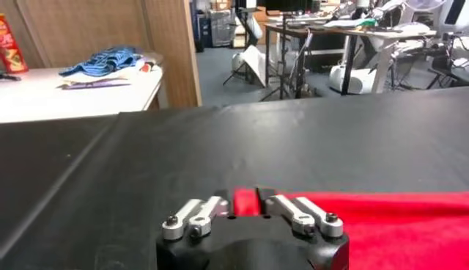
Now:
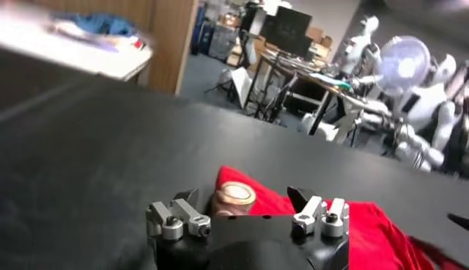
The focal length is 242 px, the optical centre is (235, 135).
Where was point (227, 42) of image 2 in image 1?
[227, 27]
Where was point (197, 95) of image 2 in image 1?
[217, 90]
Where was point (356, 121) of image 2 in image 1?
[393, 55]
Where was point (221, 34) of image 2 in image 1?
[219, 21]
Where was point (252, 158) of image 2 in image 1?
[307, 149]
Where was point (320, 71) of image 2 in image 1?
[333, 17]
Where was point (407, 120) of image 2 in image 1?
[457, 30]
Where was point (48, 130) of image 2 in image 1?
[93, 198]
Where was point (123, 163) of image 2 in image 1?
[176, 209]
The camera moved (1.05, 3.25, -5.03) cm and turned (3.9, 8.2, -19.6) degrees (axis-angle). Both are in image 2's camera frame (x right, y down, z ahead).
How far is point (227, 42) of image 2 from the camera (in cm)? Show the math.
In image 1: (227, 27)
Lens distortion: small
Without the rotation = (227, 27) rotated by (-3.9, -8.2, 19.6) degrees = (227, 43)
Parallax in y = 43 - 42 = 1 px, too small to triangulate
Depth ≈ 576.9 cm
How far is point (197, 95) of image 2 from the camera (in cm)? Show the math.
In image 1: (217, 90)
Lens distortion: small
Without the rotation = (217, 90) rotated by (-3.9, -8.2, 19.6) degrees = (196, 97)
Parallax in y = 97 - 95 = 2 px, too small to triangulate
Depth ≈ 315.9 cm
